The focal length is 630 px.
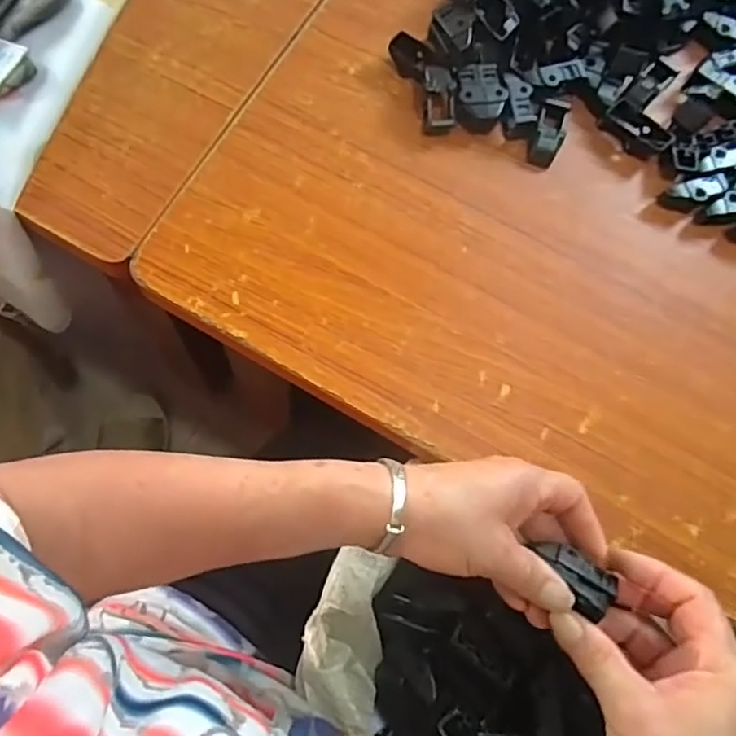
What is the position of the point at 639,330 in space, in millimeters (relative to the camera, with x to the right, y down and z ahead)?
(190, -27, 475)

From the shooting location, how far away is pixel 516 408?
1.468ft

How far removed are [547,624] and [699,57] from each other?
45.4 cm

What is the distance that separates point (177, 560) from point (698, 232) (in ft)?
1.429

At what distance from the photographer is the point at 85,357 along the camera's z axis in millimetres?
955

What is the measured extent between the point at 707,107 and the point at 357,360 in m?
0.344

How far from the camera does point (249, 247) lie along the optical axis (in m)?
0.456

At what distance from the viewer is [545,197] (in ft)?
1.637

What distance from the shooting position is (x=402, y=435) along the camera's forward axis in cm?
43.4

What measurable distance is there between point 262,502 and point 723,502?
30.7cm

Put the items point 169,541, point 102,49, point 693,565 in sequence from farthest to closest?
point 102,49, point 693,565, point 169,541

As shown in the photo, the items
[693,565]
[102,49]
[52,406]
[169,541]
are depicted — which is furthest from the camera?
[52,406]

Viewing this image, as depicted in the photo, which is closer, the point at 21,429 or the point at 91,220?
the point at 91,220

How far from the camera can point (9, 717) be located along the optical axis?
0.198 m

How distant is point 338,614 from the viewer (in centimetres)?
43.5

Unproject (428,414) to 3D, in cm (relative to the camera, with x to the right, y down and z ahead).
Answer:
(3.9, 3.1, 43.9)

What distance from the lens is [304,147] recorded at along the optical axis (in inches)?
19.06

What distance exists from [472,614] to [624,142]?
1.220 ft

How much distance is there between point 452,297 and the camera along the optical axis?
464 millimetres

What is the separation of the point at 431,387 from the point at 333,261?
0.115 m

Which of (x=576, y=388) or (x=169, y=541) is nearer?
(x=169, y=541)

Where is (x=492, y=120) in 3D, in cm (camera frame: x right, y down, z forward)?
(9.4, -19.3, 50.1)
